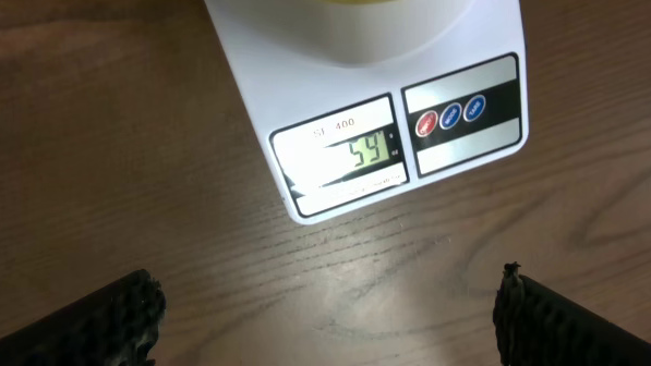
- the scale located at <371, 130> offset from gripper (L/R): 2.2 centimetres right
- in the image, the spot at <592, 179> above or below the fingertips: above
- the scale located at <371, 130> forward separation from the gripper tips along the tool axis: 11.1 centimetres
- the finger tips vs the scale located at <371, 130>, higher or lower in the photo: lower
